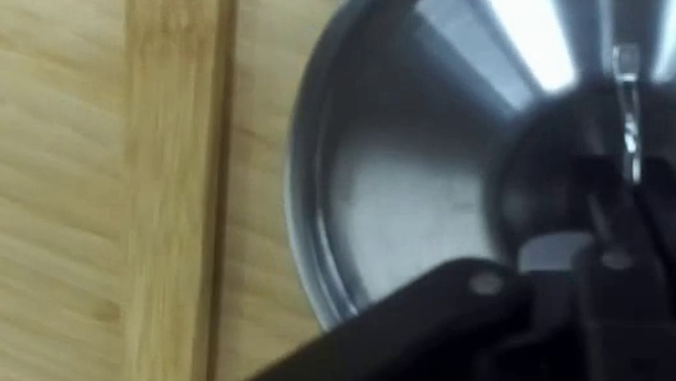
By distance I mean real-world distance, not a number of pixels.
The segment joining the spot at pixel x=338, y=349 and the spot at pixel x=194, y=242 has a length of 13.3 cm.
Ranking the spot at pixel x=45, y=212 and the spot at pixel x=338, y=349 by depth, the farther comes out as the spot at pixel x=45, y=212.
The spot at pixel x=5, y=292 sits 26.3 cm from the camera.
The distance from the camera to the spot at pixel x=69, y=345 comes out to 26.2 cm.
